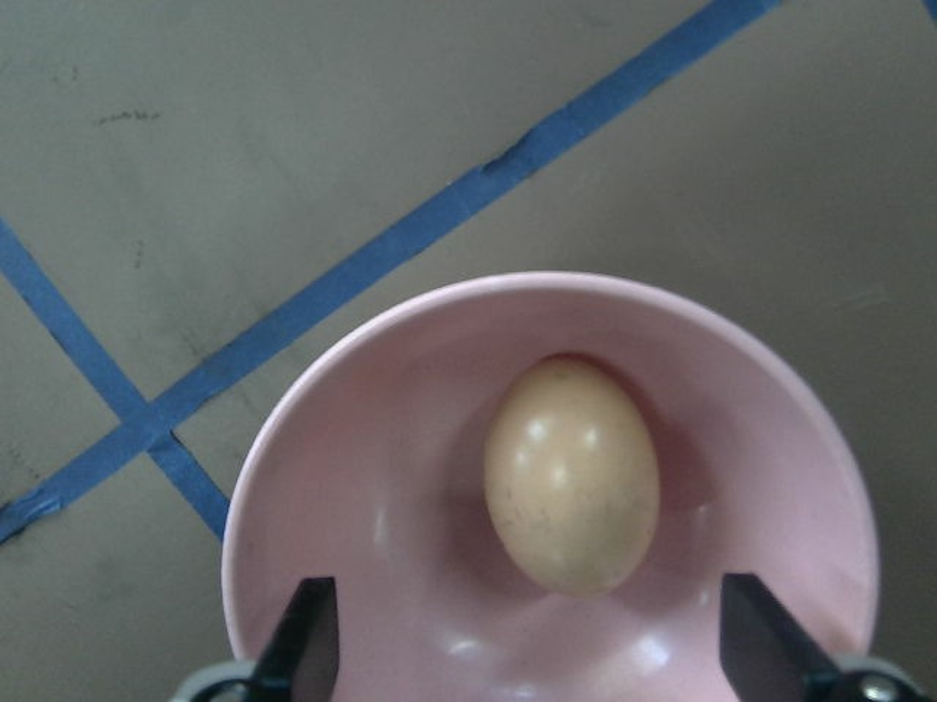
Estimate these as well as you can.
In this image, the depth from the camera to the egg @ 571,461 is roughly 6.1 inches.
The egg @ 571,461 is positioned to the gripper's right.
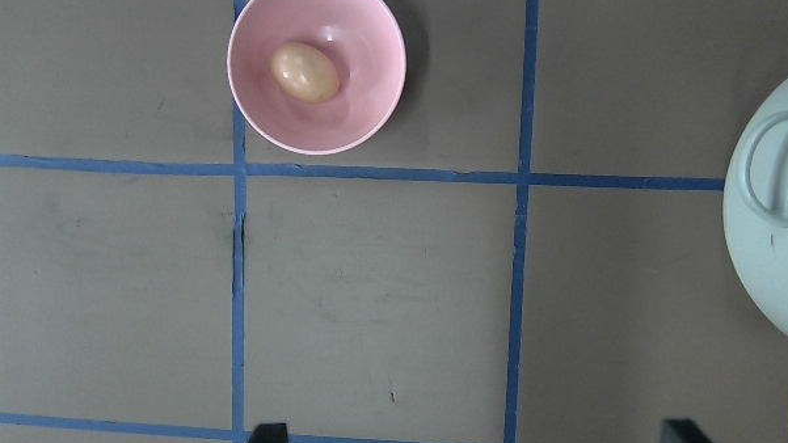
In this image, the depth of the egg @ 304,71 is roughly 19.2 inches.
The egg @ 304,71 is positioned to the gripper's left.
